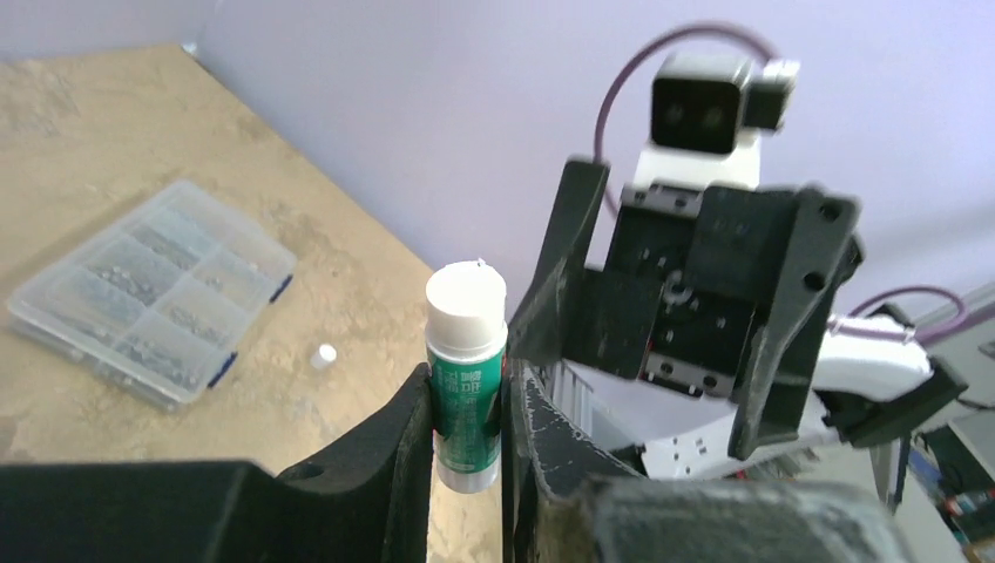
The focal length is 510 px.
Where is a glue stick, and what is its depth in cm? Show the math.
Position in the image: (465, 290)
Edges: (431, 377), (501, 377)
Size in pixels = 501 - 431 = 70 px
Real size ≈ 1.6 cm
Distance = focal length · real size / size in pixels = 510 · 1.6 / 70 = 11.7 cm
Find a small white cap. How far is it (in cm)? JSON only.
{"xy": [326, 354], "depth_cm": 52.1}
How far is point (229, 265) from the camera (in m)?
0.475
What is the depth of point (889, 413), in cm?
43.9
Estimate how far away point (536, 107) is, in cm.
68.5
